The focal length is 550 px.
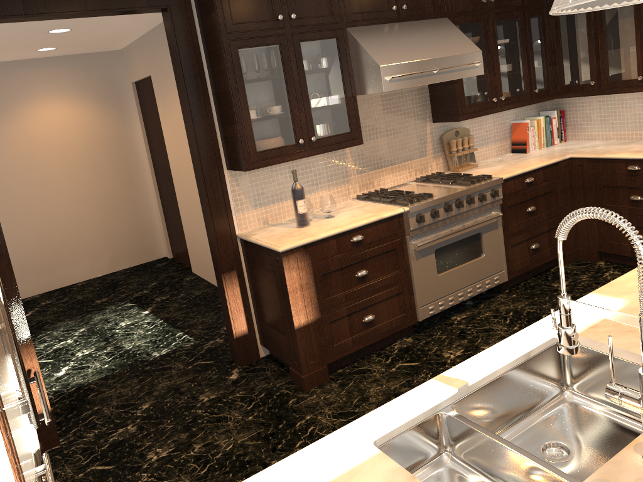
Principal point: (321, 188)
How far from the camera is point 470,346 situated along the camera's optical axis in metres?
3.55

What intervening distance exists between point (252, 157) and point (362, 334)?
4.35ft

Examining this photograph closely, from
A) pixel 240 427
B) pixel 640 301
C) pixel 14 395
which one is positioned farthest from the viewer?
pixel 240 427

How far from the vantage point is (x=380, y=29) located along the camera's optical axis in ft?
12.5

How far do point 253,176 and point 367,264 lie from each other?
96 centimetres

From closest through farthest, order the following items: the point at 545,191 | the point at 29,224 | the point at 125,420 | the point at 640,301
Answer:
the point at 640,301 < the point at 125,420 < the point at 545,191 < the point at 29,224

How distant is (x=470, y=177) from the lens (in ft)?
13.8

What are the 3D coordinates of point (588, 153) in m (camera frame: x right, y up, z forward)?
(2.15, 0.28, 4.46)

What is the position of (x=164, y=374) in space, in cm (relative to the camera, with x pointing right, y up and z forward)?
(-109, -130, 385)

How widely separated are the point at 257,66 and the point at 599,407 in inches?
100

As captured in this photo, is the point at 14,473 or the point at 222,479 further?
the point at 222,479

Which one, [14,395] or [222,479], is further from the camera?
[222,479]

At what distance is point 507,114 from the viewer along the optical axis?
5029 millimetres

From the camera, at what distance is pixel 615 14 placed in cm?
431

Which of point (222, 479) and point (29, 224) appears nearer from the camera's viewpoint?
point (222, 479)

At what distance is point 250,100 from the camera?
11.1 feet

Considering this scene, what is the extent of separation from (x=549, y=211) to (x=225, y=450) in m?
3.08

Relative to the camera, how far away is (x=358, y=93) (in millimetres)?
3755

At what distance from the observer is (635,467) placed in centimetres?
112

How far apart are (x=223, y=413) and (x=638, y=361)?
240 cm

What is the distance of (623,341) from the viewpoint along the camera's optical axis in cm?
160

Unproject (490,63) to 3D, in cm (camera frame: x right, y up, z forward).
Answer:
(136, 100, 444)

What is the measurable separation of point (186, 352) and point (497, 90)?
319cm
